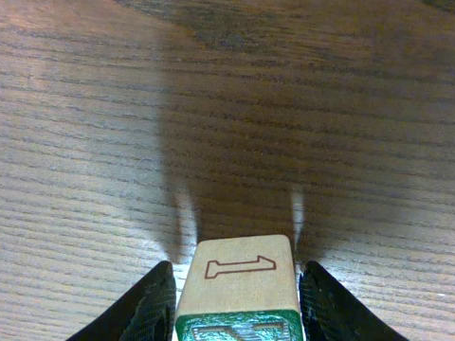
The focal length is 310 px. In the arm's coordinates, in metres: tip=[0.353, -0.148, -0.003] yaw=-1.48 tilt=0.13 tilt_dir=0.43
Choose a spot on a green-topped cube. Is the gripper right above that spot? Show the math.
Green-topped cube: pixel (237, 278)
Spot straight below the gripper: (231, 279)
Offset right in the picture ≈ 0.002 m
Offset up in the picture ≈ 0.009 m
Picture right, in the arm's axes = (cos(yaw), sin(yaw)) = (cos(-1.48), sin(-1.48)) = (0.091, -0.996)
Picture up, in the arm's axes = (-sin(yaw), cos(yaw)) = (0.996, 0.091)
Move = offset right × picture right + offset up × picture up = 0.002 × (0.091, -0.996) + 0.009 × (0.996, 0.091) = (0.009, -0.001) m
Target = tip + move = (0.353, -0.148) + (0.009, -0.001) = (0.362, -0.149) m
Length of the move = √(0.009² + (-0.001)²) = 0.009 m
Lined up (within 0.02 m)? 0.009 < 0.02, so yes
